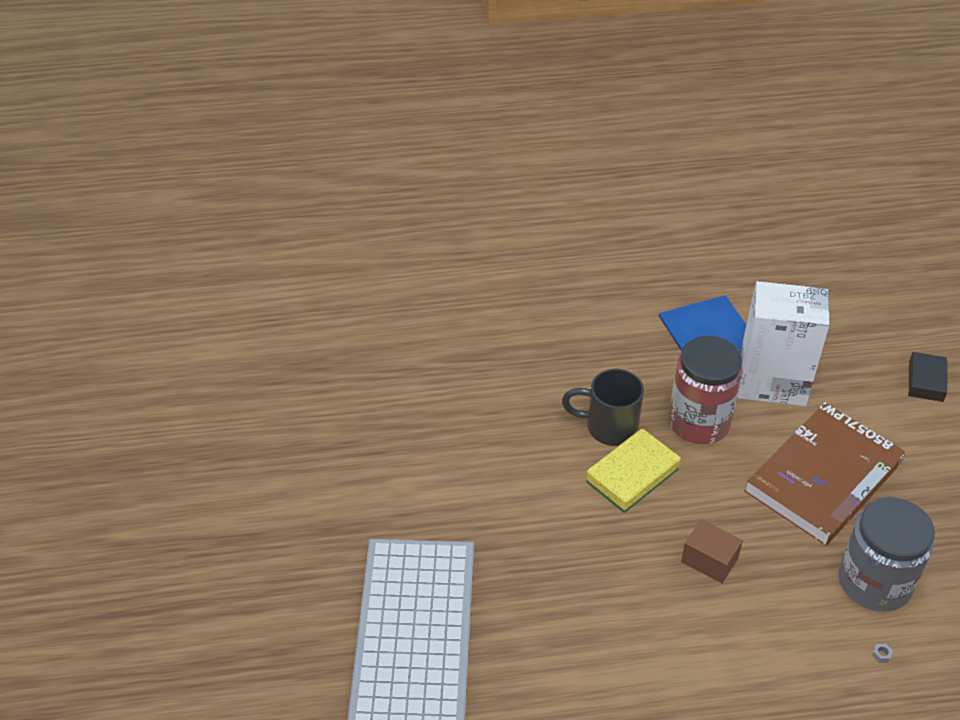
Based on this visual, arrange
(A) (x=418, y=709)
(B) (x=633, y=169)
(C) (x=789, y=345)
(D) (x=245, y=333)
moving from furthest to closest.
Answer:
(B) (x=633, y=169)
(D) (x=245, y=333)
(C) (x=789, y=345)
(A) (x=418, y=709)

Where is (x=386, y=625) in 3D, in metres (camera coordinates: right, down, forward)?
(-0.110, 0.311, 1.494)

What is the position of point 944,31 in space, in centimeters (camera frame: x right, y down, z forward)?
(86.3, -61.0, 236.8)

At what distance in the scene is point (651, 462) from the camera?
1647 mm

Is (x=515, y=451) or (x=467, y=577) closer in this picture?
(x=467, y=577)

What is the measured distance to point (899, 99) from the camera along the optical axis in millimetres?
2224

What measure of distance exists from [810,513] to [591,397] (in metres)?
0.312

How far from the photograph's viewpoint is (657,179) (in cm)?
207.6

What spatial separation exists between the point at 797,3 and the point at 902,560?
4.420ft

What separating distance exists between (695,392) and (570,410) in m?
0.174

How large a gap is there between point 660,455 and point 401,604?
393 millimetres

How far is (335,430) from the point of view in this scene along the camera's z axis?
1.717 meters

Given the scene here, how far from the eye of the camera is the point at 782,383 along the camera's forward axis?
1.719m

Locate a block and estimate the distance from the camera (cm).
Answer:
(711,551), 153.5 cm

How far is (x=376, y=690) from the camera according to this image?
1437 millimetres

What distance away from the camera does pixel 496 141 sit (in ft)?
7.035

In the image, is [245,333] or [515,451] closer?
[515,451]

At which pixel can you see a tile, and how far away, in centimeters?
(705, 322), 184.5 centimeters

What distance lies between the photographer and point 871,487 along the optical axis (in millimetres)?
1624
